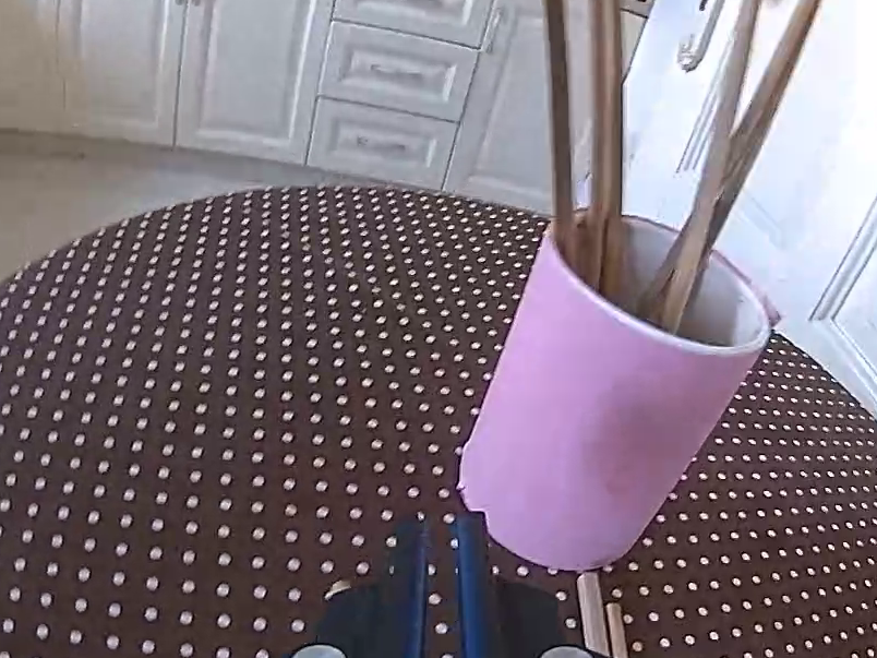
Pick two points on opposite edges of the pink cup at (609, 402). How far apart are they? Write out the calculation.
Real size ~ 7.3 cm
Endpoints: (500, 361), (705, 439)
Size in pixels = sqrt((705 - 500)**2 + (439 - 361)**2) = 219 px
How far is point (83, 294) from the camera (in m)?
0.290
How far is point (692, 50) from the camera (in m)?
0.761
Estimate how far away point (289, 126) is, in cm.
176.8
